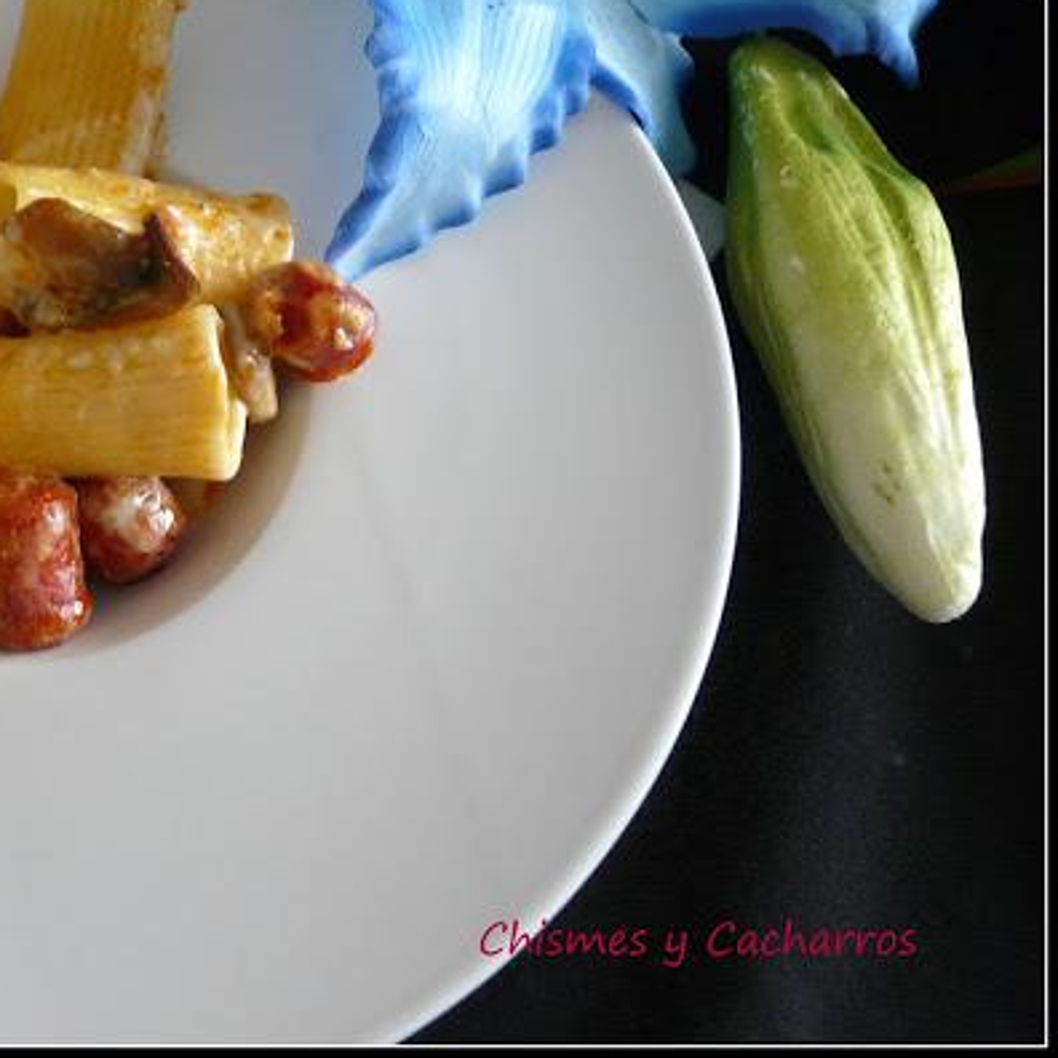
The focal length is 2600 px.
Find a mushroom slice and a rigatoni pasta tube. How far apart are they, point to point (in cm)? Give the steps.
Mushroom slice: at (97, 268), depth ≈ 45.6 cm
Rigatoni pasta tube: at (126, 207), depth ≈ 46.1 cm
Gap in the image plane ≈ 1.2 cm
Depth gap = 46.1 - 45.6 = 0.5 cm
Distance = √(gap in the image plane² + depth gap²) = √(1.2² + 0.5²) = 1.3 cm
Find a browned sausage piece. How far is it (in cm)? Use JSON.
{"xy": [22, 559], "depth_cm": 45.6}
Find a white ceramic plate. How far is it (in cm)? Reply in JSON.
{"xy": [110, 760], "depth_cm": 44.8}
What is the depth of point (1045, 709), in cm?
51.1
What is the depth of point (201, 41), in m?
0.507
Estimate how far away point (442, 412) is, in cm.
47.0
